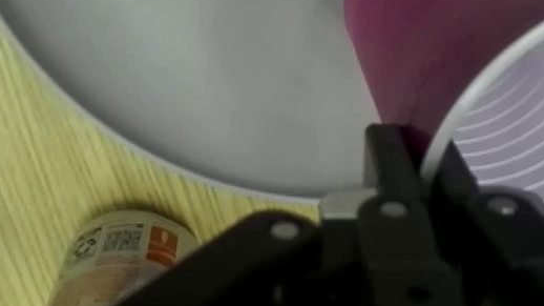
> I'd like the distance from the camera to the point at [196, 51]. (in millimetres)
273 millimetres
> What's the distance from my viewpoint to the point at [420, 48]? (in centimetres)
17.0 centimetres
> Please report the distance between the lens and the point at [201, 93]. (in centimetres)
27.9 centimetres
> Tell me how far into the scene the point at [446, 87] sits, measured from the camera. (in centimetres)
15.1 centimetres
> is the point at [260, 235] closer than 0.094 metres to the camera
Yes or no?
no
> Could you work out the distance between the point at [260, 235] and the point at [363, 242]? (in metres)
0.016 metres
